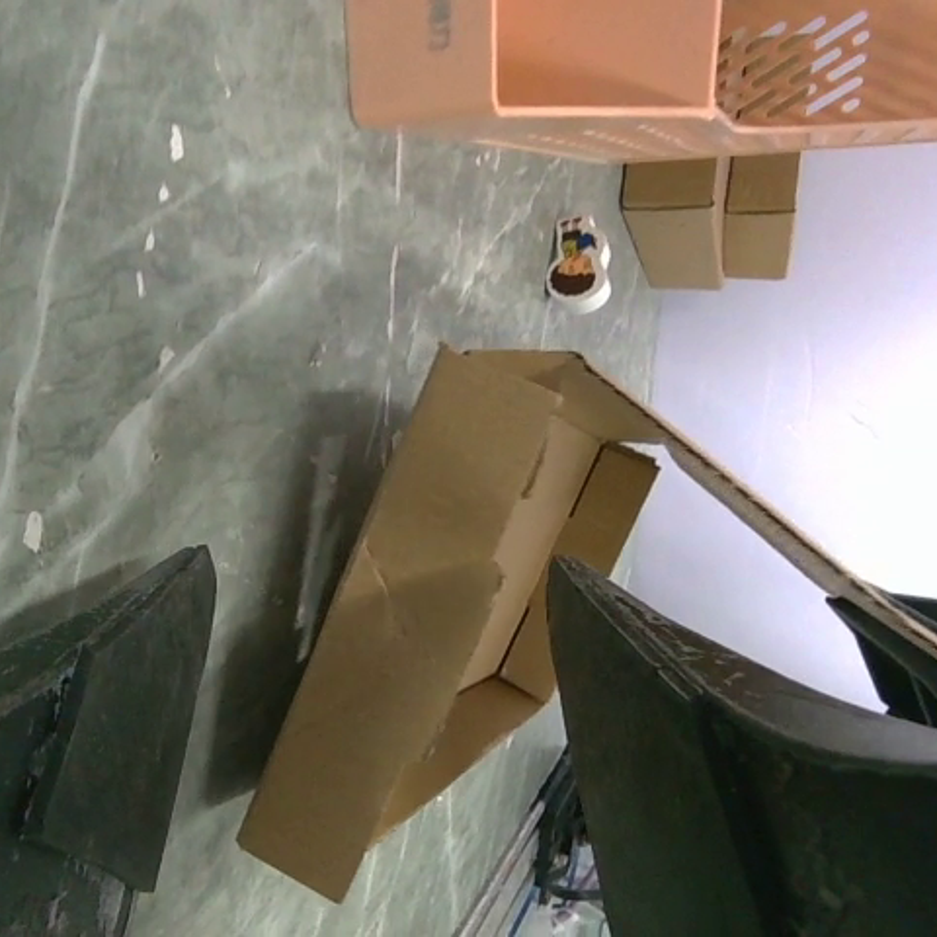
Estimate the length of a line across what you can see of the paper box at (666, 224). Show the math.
Actual size ≈ 6.5 cm
Opposite edges: (627, 224), (721, 224)
Apparent size = 721 - 627 = 94 px
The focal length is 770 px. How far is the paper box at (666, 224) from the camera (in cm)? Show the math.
Depth = focal length × actual size / apparent size = 770 × 6.5 / 94 = 53.2 cm
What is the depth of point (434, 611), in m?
0.173
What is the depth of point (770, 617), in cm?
80.2
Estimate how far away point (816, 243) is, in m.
0.746
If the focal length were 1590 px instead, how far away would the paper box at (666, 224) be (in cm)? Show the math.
Depth = focal length × actual size / apparent size = 1590 × 6.5 / 94 = 109.9 cm
